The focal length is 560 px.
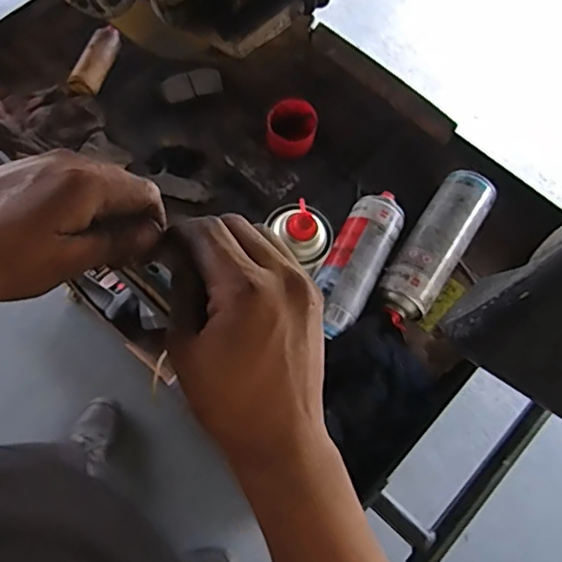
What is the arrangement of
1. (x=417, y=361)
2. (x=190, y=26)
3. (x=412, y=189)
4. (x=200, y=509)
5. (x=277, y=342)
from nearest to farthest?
(x=277, y=342) → (x=190, y=26) → (x=417, y=361) → (x=412, y=189) → (x=200, y=509)

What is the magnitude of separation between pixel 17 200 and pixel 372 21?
6.115 ft

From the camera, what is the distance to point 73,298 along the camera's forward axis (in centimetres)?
147.3

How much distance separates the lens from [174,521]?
49.02 inches

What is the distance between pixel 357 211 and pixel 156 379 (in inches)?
30.52

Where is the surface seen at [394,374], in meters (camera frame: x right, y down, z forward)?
(0.127, 0.106, 0.665)

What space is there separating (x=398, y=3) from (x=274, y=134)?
4.995 feet

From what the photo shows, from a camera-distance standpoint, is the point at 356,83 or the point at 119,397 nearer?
the point at 356,83

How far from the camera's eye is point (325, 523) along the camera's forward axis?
0.284 metres

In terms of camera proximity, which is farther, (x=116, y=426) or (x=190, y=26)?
(x=116, y=426)

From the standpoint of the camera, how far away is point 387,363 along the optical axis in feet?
2.189

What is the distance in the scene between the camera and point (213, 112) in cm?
80.0

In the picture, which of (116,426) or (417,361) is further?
(116,426)

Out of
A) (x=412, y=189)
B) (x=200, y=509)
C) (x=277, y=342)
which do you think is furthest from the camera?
(x=200, y=509)

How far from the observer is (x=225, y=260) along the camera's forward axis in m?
0.277

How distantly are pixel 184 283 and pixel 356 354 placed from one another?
0.379 meters

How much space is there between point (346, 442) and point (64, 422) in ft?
3.035

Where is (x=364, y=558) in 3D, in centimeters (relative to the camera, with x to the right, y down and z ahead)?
(4.0, 13.8, 29.0)

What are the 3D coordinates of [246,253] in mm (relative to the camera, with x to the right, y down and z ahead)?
(-18, -14, 286)

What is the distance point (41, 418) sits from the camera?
1.347 meters

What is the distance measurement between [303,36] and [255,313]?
641 mm

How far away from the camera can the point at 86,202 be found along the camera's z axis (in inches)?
10.92

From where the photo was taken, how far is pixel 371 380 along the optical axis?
0.661m
